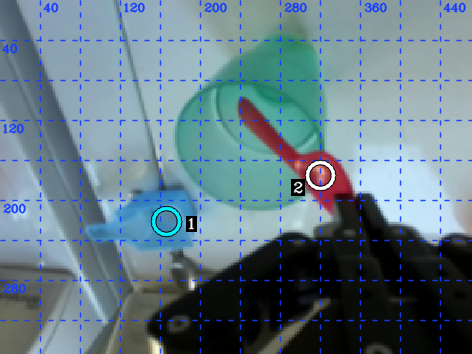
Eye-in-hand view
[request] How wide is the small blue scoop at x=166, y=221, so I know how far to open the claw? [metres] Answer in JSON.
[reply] {"value_m": 0.070}
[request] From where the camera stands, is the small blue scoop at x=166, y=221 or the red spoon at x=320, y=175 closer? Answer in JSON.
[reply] {"value": "red spoon"}
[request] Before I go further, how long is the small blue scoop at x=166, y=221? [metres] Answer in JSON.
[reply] {"value_m": 0.100}
